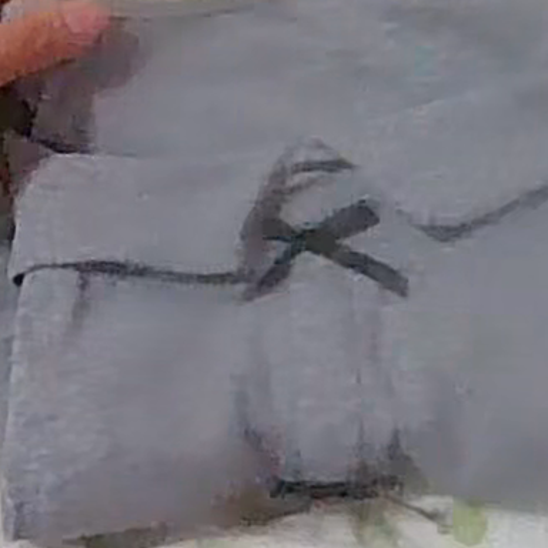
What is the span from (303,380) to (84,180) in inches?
4.10

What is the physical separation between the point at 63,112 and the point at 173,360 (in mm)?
100

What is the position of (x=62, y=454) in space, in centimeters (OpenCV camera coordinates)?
(-6.6, 5.7, 33.7)

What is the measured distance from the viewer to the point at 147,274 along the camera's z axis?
0.38m

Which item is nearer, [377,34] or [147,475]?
[147,475]

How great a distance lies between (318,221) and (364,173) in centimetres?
2.3

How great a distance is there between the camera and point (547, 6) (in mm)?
379

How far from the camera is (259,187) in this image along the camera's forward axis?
0.39m

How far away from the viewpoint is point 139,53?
1.290ft

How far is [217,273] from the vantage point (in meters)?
0.38

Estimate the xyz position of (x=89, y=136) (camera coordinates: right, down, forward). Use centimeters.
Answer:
(-6.6, -5.0, 38.6)

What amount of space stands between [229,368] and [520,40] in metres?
0.15

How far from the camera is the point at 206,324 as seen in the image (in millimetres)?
369

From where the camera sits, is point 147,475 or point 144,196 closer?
point 147,475

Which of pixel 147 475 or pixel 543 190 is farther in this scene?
pixel 543 190

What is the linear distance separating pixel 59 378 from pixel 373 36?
0.16 meters

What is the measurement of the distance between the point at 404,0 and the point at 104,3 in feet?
0.35

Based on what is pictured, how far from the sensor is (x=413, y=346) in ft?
1.22

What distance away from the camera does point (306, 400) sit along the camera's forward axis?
0.36 metres

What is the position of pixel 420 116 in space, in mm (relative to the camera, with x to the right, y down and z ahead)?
(50, -55, 389)

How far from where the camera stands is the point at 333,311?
374 mm
